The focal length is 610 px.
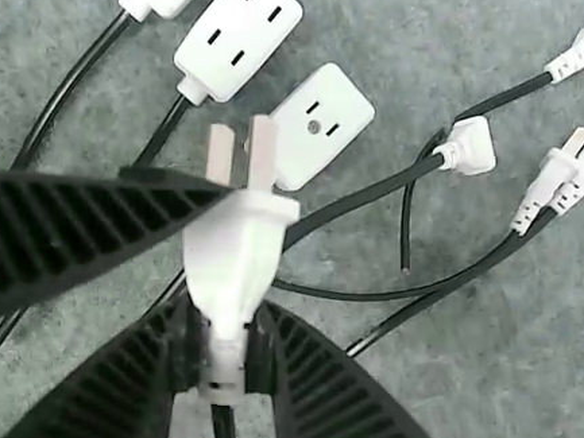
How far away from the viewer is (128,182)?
9.3 centimetres

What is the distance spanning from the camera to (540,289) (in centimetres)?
28.3

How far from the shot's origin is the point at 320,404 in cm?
9.7

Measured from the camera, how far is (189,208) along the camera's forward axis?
9.8 cm

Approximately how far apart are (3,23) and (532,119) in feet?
0.742

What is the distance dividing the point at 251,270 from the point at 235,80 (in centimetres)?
13.4

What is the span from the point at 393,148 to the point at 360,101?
3.2cm

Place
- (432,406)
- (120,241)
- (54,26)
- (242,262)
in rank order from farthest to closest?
(432,406) → (54,26) → (242,262) → (120,241)

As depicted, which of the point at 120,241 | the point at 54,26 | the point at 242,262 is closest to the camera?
the point at 120,241

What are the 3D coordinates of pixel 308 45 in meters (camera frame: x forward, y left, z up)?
(0.257, -0.007, 0.073)

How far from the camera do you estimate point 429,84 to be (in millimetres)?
268

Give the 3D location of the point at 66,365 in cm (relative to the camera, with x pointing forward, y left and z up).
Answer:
(25.0, 9.3, -6.1)

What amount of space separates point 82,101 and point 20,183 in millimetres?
174

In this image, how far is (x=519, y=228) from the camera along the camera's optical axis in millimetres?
264

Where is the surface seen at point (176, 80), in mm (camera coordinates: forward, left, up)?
(249, 48, 57)

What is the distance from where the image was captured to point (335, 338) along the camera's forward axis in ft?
0.880

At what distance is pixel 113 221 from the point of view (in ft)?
0.295

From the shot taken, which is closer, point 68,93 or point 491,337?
point 68,93

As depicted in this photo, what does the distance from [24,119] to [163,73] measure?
0.190 feet

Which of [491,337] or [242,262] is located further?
[491,337]

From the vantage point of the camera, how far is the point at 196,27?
233mm

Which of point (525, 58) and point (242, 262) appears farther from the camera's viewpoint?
point (525, 58)

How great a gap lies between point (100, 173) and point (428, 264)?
14.6cm
